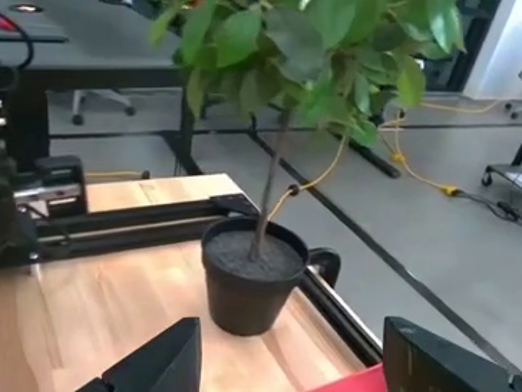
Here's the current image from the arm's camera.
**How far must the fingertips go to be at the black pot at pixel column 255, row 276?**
385 mm

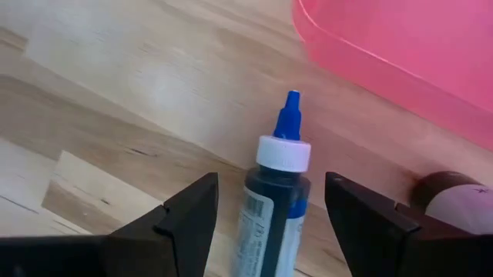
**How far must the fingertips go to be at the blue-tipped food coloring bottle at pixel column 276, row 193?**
15 mm

